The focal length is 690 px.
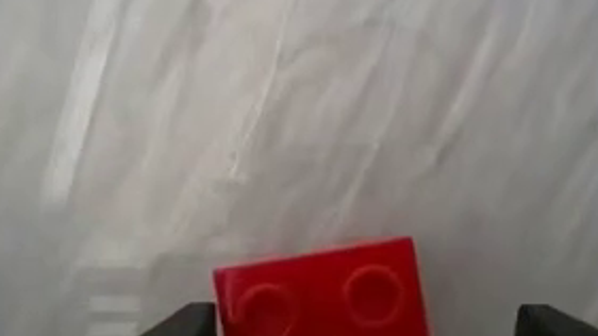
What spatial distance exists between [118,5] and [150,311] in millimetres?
58

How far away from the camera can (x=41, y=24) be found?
0.13m

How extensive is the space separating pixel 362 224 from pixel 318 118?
0.02 m

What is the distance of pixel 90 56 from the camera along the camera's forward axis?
0.429 ft

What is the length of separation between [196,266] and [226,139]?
0.03 metres

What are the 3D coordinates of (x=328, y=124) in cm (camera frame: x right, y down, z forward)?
(0.5, -0.8, 13.0)

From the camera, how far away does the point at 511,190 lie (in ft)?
0.42

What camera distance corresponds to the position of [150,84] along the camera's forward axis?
0.13 meters

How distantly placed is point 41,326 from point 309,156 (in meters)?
0.06

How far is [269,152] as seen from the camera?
0.13 metres

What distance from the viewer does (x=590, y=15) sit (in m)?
0.13

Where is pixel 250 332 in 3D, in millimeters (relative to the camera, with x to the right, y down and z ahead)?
(-8, 26, 108)

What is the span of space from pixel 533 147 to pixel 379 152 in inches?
1.12

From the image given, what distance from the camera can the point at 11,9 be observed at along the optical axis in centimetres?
13.1

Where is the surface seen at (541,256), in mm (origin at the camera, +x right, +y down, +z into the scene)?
(45, 17, 128)

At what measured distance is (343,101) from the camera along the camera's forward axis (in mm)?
130

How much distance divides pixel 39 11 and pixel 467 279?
9.5 centimetres

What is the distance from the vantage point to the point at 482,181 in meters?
0.13
